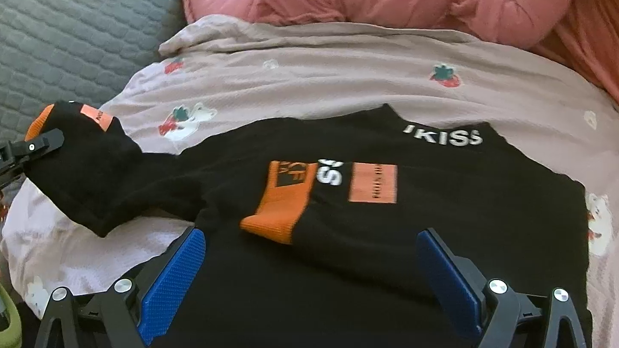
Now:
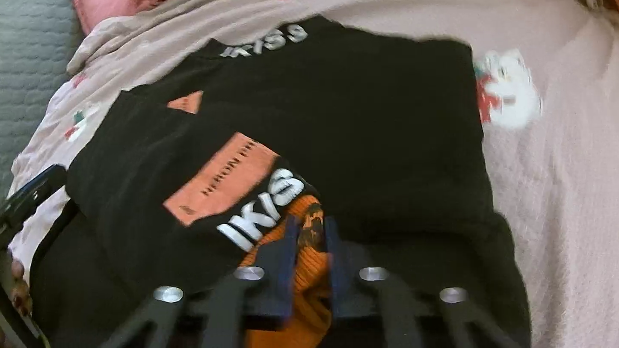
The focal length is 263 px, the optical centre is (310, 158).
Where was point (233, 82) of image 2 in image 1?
[428, 170]
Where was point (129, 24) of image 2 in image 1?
[246, 31]
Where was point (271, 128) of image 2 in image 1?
[477, 233]
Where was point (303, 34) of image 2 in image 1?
[479, 140]
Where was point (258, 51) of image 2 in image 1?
[443, 142]
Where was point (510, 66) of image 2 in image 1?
[602, 209]
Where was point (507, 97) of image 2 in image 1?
[598, 233]
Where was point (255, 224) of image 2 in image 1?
hidden
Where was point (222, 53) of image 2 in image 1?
[405, 129]
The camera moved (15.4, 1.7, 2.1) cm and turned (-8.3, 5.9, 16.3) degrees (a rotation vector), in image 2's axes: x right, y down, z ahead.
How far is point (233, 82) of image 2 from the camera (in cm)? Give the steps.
Match in image 1: (428, 170)
Lens distortion: too large to triangulate
Estimated depth ~ 22.4 cm
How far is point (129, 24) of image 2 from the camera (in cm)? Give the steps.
Match in image 1: (246, 31)
Lens distortion: too large to triangulate
Estimated depth ~ 47.4 cm
